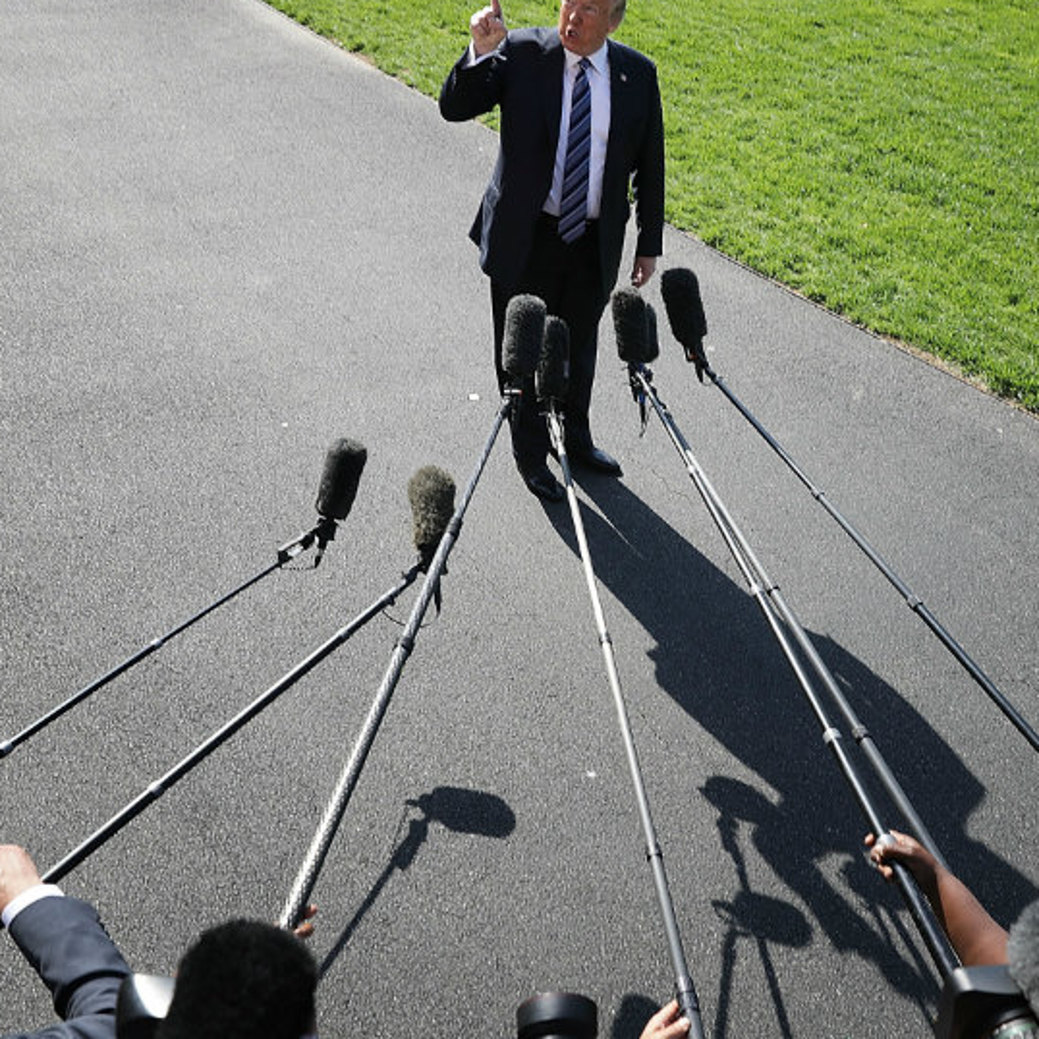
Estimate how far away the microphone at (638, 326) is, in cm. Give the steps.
Edge pixels: (630, 288), (640, 365)
Physical size parallel to the image plane: about 33.5 cm
Size in pixels = sqrt((640 - 630)^2 + (365 - 288)^2) = 78 px
Focal length: about 1210 px
Depth = focal length * physical size / size in pixels = 1210 * 33.5 / 78 = 519.7 cm
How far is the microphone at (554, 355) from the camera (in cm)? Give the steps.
Edge pixels: (555, 316), (549, 404)
Physical size parallel to the image plane: about 34.8 cm
Size in pixels = sqrt((555 - 549)^2 + (404 - 316)^2) = 88 px
Depth = focal length * physical size / size in pixels = 1210 * 34.8 / 88 = 478.5 cm
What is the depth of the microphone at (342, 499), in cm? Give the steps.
Edge pixels: (351, 438), (320, 544)
Physical size parallel to the image plane: about 36.1 cm
Size in pixels = sqrt((351 - 320)^2 + (544 - 438)^2) = 110 px
Depth = focal length * physical size / size in pixels = 1210 * 36.1 / 110 = 397.1 cm
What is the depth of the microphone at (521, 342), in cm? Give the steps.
Edge pixels: (529, 294), (518, 391)
Physical size parallel to the image plane: about 35.0 cm
Size in pixels = sqrt((529 - 518)^2 + (391 - 294)^2) = 98 px
Depth = focal length * physical size / size in pixels = 1210 * 35.0 / 98 = 432.1 cm
